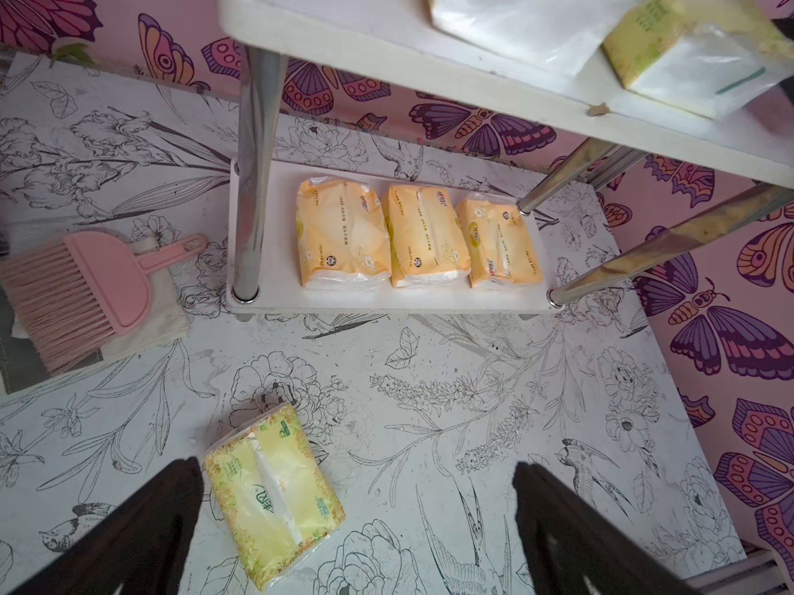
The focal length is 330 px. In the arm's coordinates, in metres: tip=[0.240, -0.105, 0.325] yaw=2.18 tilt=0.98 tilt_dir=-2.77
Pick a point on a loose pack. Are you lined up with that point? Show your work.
Loose pack: pixel (274, 490)
Going straight down, the gripper lands at: (266, 474)
Error right in the image ≈ 0.009 m
Error up in the image ≈ -0.012 m
Image right, in the arm's axes = (cos(yaw), sin(yaw)) = (cos(2.18), sin(2.18)) = (-0.572, 0.820)
Image up, in the arm's axes = (-sin(yaw), cos(yaw)) = (-0.820, -0.572)
Move = error right × image right + error up × image up = 0.009 × (-0.572, 0.820) + (-0.012) × (-0.820, -0.572) = (0.005, 0.014) m
Target = tip + move = (0.240, -0.105) + (0.005, 0.014) = (0.245, -0.091) m
Length of the move = √(0.005² + 0.014²) = 0.015 m
Lined up (within 0.02 m)? 0.015 < 0.02, so yes
